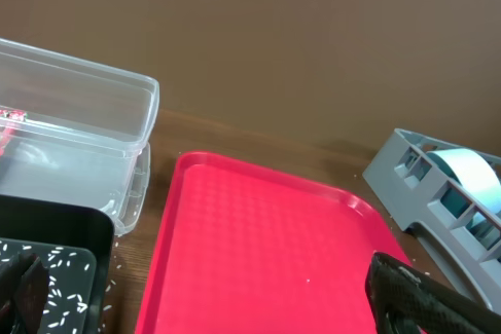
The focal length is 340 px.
Input: Figure out the three-component gripper-frame offset to the black tray at 97,274. Use centimetres.
Output: Estimate: 9.2 centimeters to the left, 14.3 centimeters down and 13.4 centimeters forward.
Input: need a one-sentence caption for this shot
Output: A red tray on a wooden surface, with plastic containers to the left and a grey holder to the right.
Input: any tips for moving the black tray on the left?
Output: keep it level so nothing spills
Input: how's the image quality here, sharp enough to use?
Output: Yes, it's reasonably clear and evenly lit, though the dark gripper fingers show little detail.
